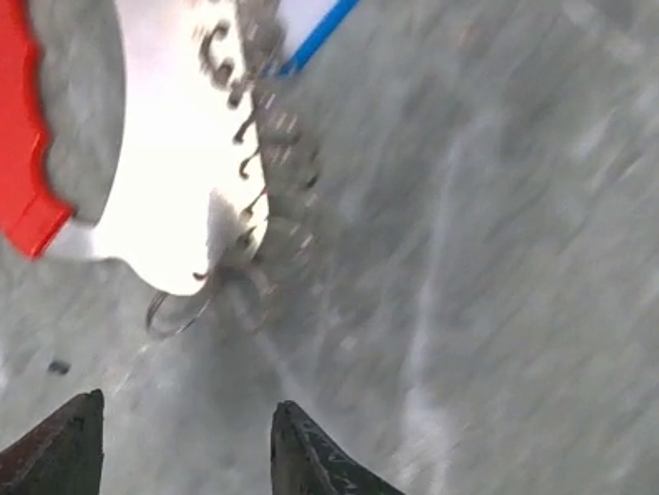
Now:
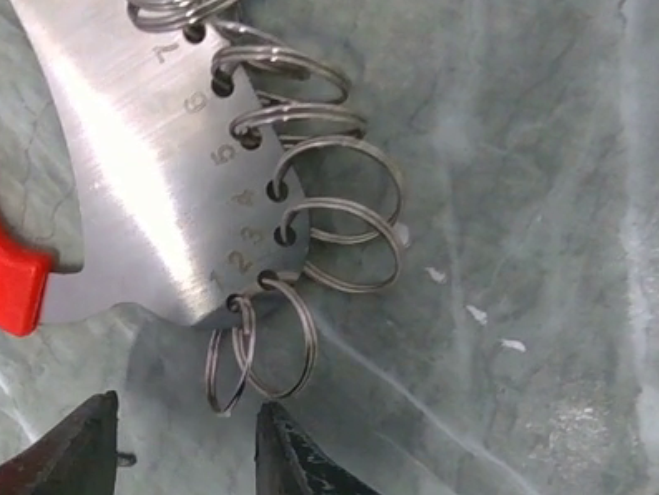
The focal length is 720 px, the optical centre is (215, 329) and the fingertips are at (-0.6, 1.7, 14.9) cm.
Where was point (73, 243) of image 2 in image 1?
[89, 203]
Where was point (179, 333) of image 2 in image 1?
[143, 284]
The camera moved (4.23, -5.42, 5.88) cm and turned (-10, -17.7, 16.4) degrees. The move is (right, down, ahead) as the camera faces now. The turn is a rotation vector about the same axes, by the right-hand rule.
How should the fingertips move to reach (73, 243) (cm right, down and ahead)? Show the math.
In image 1: (89, 203)
Lens distortion: small
With the camera's turn undone = (89, 203) rotated by (10, 17.7, -16.4) degrees = (260, 82)
Shift in x = 260 - 73 = 187 px
Pixels from centre = 260 - 215 = 45 px
Depth = (focal length * move right - pixels from centre * move ahead) / shift = (720 * 4.23 - 45 * 5.88) / 187 = (3045.6 - 264.6) / 187 = 2781 / 187 = 14.9 cm
Right of the camera = (x - centre x) * depth / focal length = (73 - 215) * 14.9 / 720 = -2.9 cm
Down from the camera = (y - centre y) * depth / focal length = (243 - 329) * 14.9 / 720 = -1.8 cm
Offset = (right, down, depth) - fingertips = (-2.9, -1.8, 14.9) - (-0.6, 1.7, 14.9) = (-2.3, -3.5, 0.0) cm
Between the fingers? no
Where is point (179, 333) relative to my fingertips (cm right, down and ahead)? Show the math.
In image 1: (143, 284)
Lens distortion: small
With the camera's turn undone = (143, 284) rotated by (10, 17.7, -16.4) degrees = (337, 145)
Shift in y = 145 - 333 = -188 px
Pixels from centre = 145 - 329 = -184 px
Depth = (focal length * move down - pixels from centre * move ahead) / shift = (720 * (-5.42) - (-184) * 5.88) / (-188) = (-3902.4 - (-1081.92)) / (-188) = -2820.48 / (-188) = 15.0 cm
Right of the camera = (x - centre x) * depth / focal length = (179 - 215) * 15.0 / 720 = -0.8 cm
Down from the camera = (y - centre y) * depth / focal length = (333 - 329) * 15.0 / 720 = 0.1 cm
Offset = (right, down, depth) - fingertips = (-0.8, 0.1, 15.0) - (-0.6, 1.7, 14.9) = (-0.2, -1.6, 0.1) cm
Between the fingers? maybe
